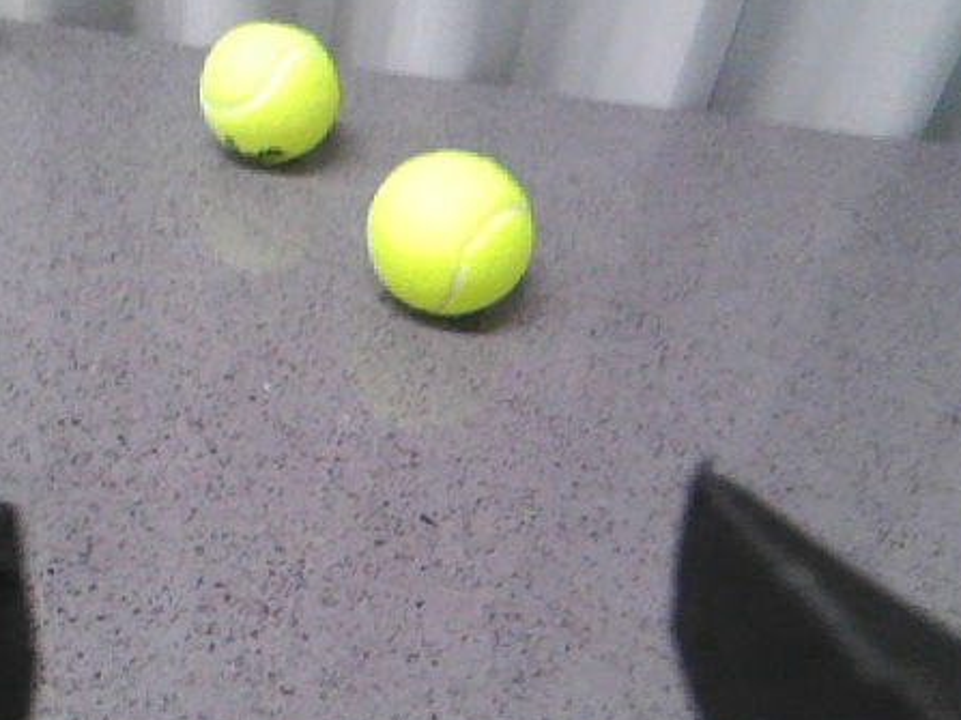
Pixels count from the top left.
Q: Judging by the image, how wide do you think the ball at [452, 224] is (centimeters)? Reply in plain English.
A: Probably around 6.4cm.
